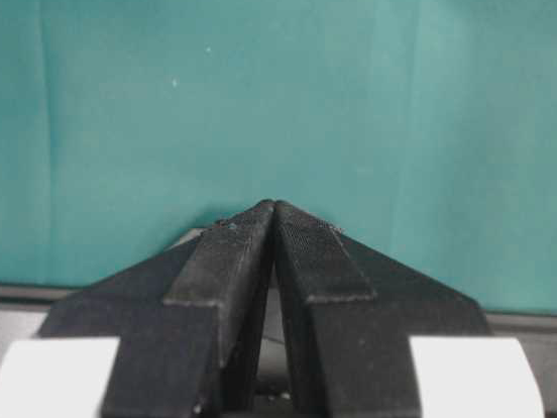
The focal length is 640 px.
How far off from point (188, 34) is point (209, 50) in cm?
1.7

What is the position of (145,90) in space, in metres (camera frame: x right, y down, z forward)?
(-0.088, -0.079, 0.425)

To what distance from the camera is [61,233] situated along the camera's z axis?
0.452 meters

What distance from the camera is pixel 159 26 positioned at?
0.413 m

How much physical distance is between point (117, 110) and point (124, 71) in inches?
1.06

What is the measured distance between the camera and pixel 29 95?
0.423 m

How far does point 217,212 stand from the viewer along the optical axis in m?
0.451

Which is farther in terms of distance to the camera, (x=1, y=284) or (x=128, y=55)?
(x=1, y=284)

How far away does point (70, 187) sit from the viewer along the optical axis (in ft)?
1.451

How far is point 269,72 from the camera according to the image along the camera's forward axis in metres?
0.423

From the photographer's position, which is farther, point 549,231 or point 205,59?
point 549,231

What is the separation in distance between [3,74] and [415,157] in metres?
0.282

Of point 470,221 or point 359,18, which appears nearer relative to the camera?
point 359,18

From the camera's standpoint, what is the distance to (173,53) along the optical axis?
418 mm

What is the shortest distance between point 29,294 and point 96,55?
0.180 metres

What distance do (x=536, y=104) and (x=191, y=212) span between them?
0.811 ft

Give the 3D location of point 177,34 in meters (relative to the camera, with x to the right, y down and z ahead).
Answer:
(-0.066, -0.114, 0.415)

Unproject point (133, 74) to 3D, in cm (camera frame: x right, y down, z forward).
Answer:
(-9.6, -8.9, 42.1)

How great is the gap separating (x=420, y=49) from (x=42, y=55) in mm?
248

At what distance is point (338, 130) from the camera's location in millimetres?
436

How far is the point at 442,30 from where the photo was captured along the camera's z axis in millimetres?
419
